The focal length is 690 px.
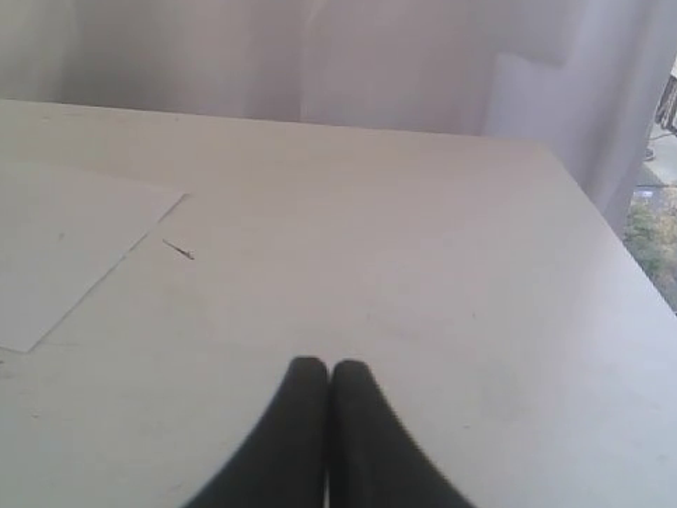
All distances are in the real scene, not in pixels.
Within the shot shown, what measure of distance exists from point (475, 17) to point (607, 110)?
19.4cm

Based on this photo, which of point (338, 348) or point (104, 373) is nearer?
point (338, 348)

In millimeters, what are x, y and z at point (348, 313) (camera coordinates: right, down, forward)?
(6, 39, 456)

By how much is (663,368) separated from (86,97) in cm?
66.0

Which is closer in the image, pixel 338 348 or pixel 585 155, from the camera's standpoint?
pixel 338 348

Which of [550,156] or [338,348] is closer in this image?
[338,348]

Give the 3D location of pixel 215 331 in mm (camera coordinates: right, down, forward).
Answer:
(-76, 48, 428)

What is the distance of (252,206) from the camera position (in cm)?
57.0

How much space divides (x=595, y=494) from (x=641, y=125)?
0.57m

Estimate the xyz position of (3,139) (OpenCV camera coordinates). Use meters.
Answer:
(-0.315, -0.107, 0.645)

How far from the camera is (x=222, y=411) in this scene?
1.219ft

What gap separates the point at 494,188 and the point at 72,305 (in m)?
0.38

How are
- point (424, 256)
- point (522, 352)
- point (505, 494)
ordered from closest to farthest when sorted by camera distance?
point (505, 494) → point (522, 352) → point (424, 256)

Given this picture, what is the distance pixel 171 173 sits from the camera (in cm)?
61.1

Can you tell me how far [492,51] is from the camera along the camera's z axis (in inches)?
29.94

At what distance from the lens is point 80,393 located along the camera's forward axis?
37.5 cm

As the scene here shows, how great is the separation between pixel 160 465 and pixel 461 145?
489 mm

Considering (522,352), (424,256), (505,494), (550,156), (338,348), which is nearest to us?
(338,348)

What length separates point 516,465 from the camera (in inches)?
14.07

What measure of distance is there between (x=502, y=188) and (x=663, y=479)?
328mm

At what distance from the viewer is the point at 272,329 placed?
1.428 ft

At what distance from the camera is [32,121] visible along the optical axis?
0.69m

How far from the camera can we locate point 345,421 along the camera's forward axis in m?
0.09
